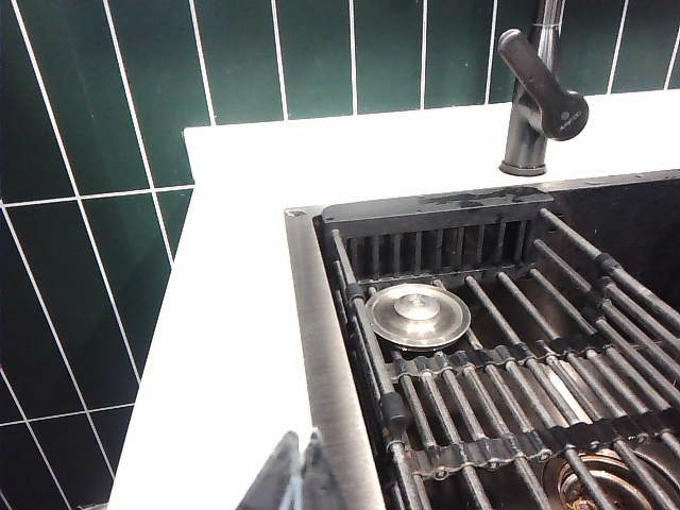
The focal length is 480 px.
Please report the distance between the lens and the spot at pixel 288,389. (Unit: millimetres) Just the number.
248
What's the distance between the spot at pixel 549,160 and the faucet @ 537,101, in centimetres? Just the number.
15.3
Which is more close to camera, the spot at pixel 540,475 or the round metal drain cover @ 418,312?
spot at pixel 540,475
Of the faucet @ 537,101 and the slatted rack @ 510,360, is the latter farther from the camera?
no
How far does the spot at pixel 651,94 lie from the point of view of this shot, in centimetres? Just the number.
59.0
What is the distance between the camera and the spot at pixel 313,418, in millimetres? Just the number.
230
